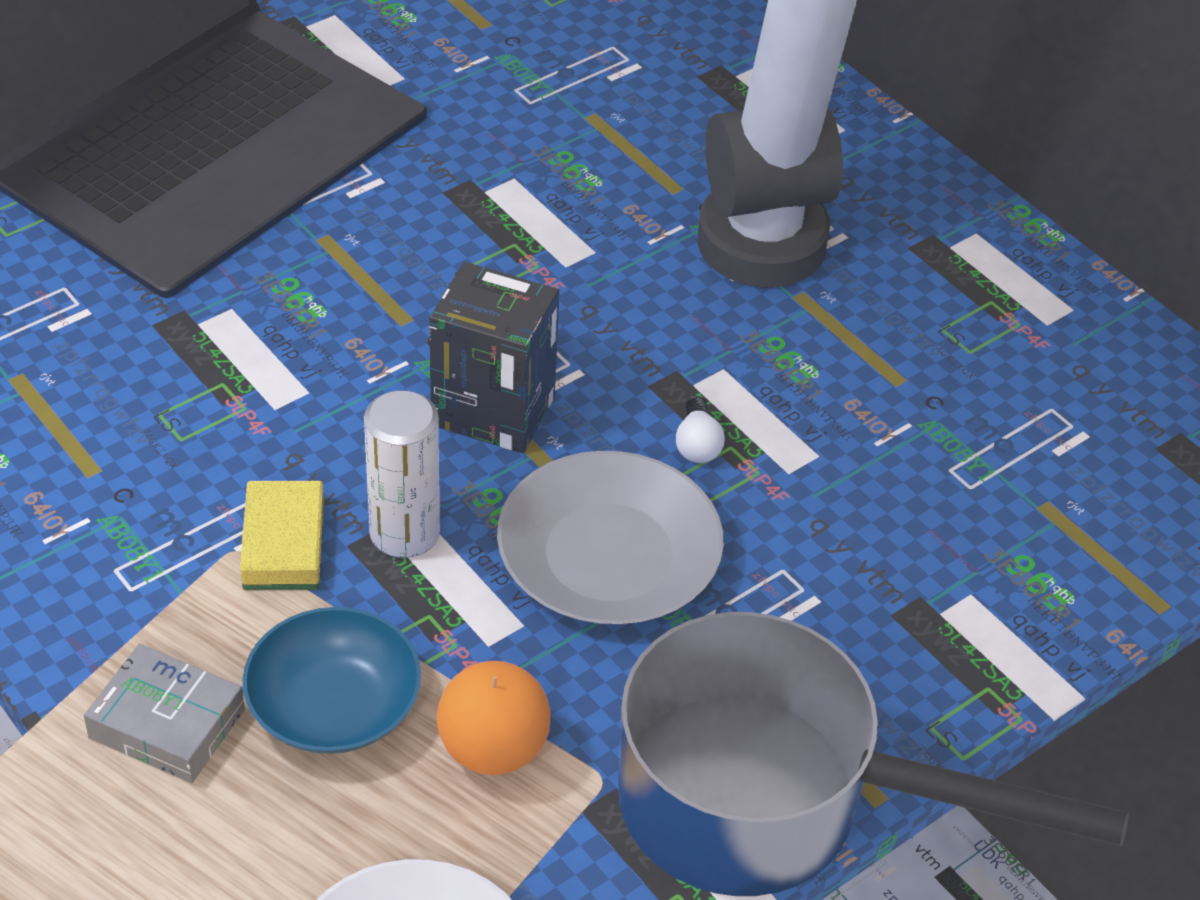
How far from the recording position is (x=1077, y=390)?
1.798 metres

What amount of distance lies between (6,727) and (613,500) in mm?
1125

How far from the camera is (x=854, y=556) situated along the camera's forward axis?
1.666 metres

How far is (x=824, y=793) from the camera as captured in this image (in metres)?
1.514

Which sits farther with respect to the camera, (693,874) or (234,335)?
(234,335)

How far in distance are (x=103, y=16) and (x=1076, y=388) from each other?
91.8cm

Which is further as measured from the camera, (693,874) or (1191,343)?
(1191,343)

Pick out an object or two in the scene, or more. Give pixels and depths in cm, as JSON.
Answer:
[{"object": "can", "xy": [402, 473], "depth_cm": 156.9}, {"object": "box", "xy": [493, 356], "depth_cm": 165.3}]

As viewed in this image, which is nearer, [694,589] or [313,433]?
[694,589]

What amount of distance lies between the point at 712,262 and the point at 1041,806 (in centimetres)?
64.7

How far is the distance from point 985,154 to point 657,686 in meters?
0.699

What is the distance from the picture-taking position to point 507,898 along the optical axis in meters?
1.423

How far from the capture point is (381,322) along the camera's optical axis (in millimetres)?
1814

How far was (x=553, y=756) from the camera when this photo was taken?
1.529 meters

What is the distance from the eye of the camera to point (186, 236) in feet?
6.091

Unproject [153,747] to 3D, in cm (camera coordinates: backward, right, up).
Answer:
(-148.8, -30.5, -20.3)

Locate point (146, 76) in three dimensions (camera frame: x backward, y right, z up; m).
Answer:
(-1.995, -0.415, 0.342)

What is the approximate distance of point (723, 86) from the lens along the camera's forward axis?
204.8 centimetres
